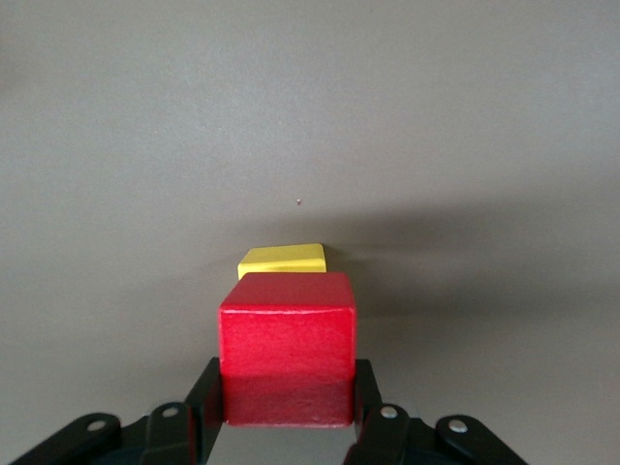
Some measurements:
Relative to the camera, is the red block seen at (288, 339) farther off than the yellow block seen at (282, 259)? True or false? False.
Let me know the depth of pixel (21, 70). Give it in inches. 9.4 inches.
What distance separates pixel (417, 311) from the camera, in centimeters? About 27.3 centimeters from the camera.
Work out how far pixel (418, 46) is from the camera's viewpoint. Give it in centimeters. It's 24.0 centimeters away.
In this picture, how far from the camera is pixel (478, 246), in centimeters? It's about 26.5 centimeters away.
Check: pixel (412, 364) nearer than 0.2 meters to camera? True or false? False.
